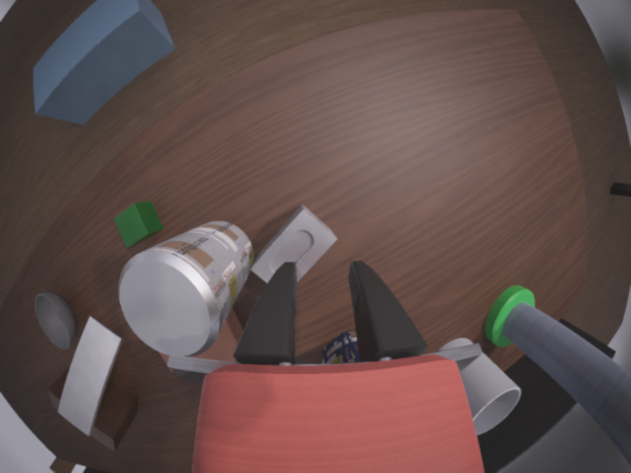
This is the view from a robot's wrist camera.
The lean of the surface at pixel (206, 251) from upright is 0°.
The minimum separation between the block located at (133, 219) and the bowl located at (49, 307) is 17.2 centimetres.
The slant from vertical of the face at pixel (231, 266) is 0°.
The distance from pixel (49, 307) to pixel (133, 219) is 26.3 centimetres.
